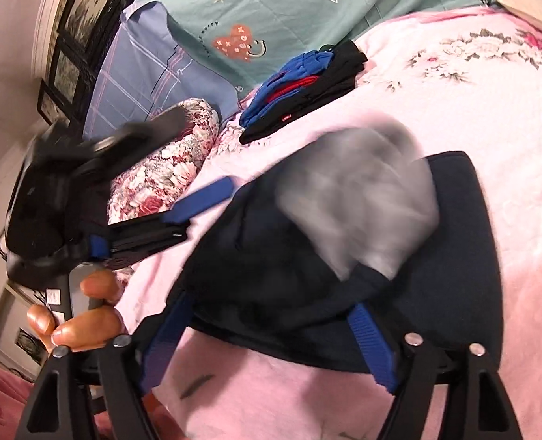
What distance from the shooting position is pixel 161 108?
35.22 inches

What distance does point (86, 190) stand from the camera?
0.094 metres

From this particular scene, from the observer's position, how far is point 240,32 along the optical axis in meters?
0.565

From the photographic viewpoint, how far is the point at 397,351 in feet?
0.202

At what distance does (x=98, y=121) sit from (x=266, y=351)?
155.1 centimetres

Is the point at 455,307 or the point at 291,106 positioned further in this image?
the point at 291,106

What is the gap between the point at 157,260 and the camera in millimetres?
448

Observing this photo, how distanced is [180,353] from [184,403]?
0.058 m

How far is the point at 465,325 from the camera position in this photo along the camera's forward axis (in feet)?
0.245

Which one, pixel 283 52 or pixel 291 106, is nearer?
pixel 291 106

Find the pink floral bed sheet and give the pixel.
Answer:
(490,101)

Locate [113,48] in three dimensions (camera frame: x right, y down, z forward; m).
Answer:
(-0.666, -0.738, 0.665)

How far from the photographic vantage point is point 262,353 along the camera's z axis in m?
0.143

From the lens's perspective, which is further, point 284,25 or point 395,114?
point 284,25

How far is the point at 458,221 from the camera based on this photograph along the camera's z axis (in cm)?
10.3

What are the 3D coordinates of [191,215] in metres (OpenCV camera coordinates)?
(-0.053, -0.003, 0.158)

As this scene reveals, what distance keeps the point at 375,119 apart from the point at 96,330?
1.176ft

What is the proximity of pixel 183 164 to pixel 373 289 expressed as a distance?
661 mm
